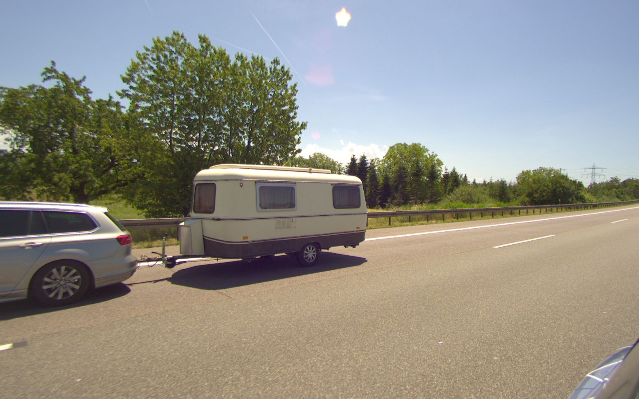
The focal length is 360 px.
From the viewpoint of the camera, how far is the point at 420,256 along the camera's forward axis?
9302 mm

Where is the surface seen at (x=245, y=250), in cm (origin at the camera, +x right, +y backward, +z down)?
(-147, -710, 97)

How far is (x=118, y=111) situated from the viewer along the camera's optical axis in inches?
684

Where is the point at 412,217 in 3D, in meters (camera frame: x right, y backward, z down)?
(6.27, -24.66, 1.19)

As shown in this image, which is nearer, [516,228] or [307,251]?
[307,251]

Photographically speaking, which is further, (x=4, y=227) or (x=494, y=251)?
(x=494, y=251)

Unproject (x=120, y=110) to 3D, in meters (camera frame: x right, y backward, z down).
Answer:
(-9.86, -17.59, -4.27)

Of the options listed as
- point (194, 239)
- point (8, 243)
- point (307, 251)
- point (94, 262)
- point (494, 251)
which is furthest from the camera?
point (494, 251)

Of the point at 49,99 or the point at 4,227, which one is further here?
the point at 49,99

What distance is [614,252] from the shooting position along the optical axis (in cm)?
1015

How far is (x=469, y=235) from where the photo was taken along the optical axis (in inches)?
574

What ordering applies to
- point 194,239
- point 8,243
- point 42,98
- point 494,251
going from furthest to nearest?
point 42,98
point 494,251
point 194,239
point 8,243

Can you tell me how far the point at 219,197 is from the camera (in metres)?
7.51

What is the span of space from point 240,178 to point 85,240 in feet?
9.50

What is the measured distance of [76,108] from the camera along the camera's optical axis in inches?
668

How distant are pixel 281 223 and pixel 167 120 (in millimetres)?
10362

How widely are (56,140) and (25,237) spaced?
15305 millimetres

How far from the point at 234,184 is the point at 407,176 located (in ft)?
173

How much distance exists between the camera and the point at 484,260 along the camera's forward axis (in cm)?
873

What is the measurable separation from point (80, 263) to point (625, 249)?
13.5 m

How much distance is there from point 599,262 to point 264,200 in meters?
7.82

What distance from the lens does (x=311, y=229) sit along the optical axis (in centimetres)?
789

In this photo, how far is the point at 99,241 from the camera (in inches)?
205
